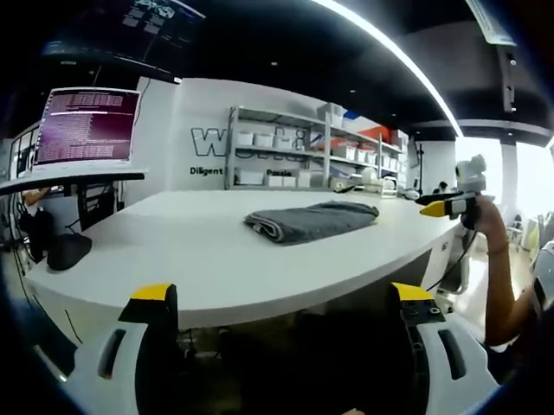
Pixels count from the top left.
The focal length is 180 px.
Is there a grey folded towel in this image?
Answer:
Yes
Determine whether the spot at pixel x=232, y=118 is positioned at a distance of less than 400 cm from the camera.
Answer:
Yes
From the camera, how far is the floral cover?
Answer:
Not in view
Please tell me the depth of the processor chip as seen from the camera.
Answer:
Not found
